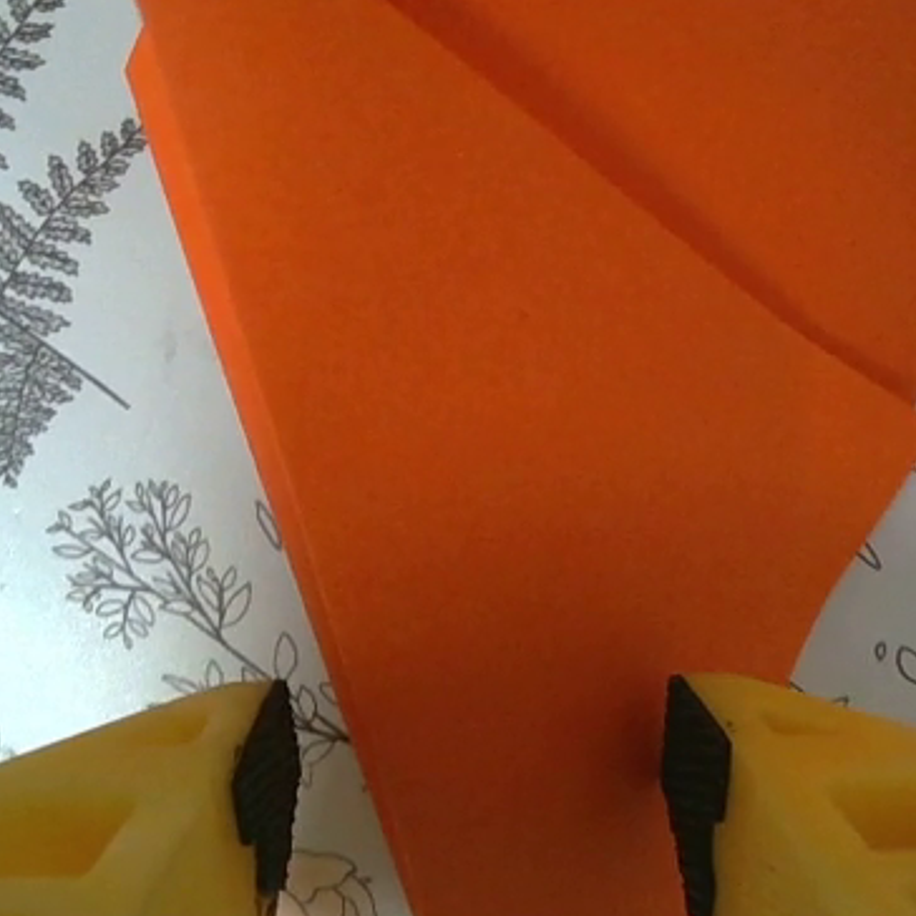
Q: how far do the fingers have to go forward to get to the thin bright orange paper sheet located at [627, 117]
Answer in inches. Just the number.
A: 1.5
Q: What lateral offset do the fingertips have to make up to be aligned with the thin bright orange paper sheet located at [627, 117]? Answer in inches. Just the number. Positive means right.
A: +0.6
Q: Operator here: in the gripper camera, should I jog up or down to aim at the thin bright orange paper sheet located at [627, 117]?
A: up
